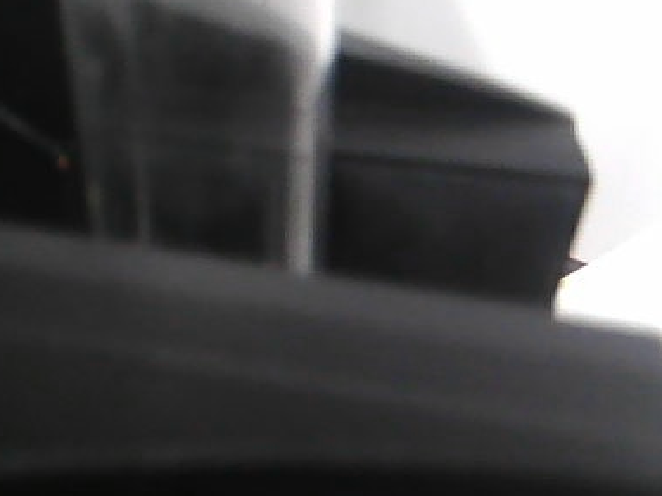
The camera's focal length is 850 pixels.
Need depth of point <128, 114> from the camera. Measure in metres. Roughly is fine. Somewhere near 0.09 metres.
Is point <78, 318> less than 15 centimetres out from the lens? Yes
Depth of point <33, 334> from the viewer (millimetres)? The depth is 60 millimetres.
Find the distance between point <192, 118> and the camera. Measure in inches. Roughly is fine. Around 4 inches.
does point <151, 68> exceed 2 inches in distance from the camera Yes
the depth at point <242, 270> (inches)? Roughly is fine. Somewhere near 3 inches.
